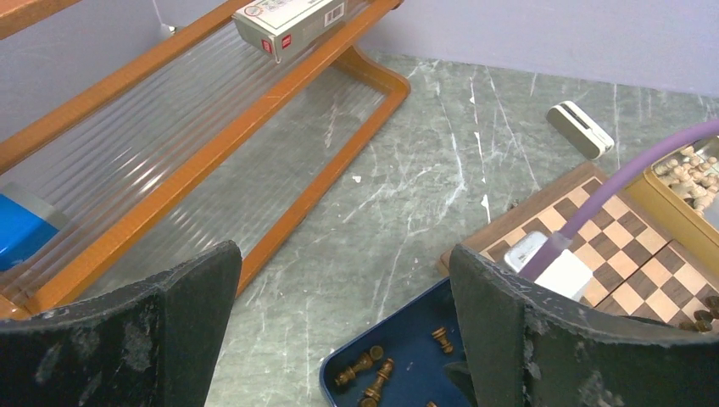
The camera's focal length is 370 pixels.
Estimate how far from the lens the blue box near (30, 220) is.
9.7 inches.
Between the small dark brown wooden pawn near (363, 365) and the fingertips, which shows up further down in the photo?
The small dark brown wooden pawn near (363, 365).
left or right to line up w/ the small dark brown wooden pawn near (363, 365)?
Right.
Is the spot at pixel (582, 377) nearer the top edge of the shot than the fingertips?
No.
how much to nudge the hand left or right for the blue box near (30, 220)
8.5 inches left.
